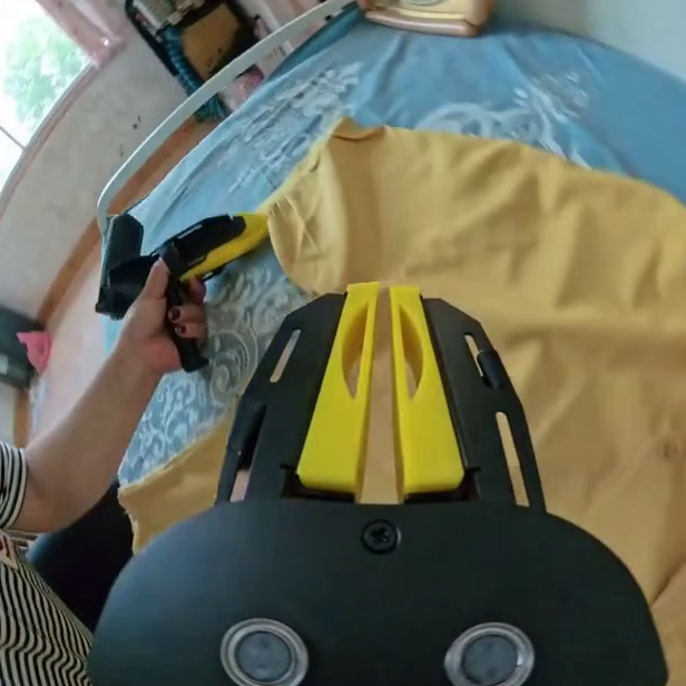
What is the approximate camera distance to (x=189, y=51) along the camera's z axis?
152.3cm

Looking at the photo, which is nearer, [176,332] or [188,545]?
[188,545]

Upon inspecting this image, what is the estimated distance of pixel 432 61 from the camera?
1.436ft

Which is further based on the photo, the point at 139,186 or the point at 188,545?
the point at 139,186

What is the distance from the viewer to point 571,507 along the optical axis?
0.207m

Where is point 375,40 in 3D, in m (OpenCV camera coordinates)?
(0.058, -0.754, 0.544)

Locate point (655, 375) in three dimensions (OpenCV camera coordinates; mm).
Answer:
(273, 42, 188)

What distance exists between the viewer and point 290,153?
0.524 metres

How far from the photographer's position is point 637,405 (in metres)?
0.194

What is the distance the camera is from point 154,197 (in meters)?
0.737

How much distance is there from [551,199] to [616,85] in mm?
314

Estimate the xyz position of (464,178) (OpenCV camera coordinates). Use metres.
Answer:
(0.144, -0.195, 0.319)

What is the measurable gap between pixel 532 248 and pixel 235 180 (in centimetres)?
57.5

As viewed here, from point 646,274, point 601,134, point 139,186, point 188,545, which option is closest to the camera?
point 188,545

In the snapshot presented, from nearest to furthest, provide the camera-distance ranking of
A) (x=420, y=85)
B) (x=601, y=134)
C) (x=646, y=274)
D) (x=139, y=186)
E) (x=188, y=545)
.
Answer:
(x=188, y=545) < (x=646, y=274) < (x=601, y=134) < (x=420, y=85) < (x=139, y=186)

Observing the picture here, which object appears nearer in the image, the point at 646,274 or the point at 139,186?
the point at 646,274

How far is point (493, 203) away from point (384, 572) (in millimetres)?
353

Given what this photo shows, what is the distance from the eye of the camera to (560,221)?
10.07 inches

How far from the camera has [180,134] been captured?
8.257ft

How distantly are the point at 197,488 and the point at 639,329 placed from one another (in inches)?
21.32

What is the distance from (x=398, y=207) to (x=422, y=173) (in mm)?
58

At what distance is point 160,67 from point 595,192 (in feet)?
11.695

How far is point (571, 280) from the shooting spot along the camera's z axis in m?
0.240
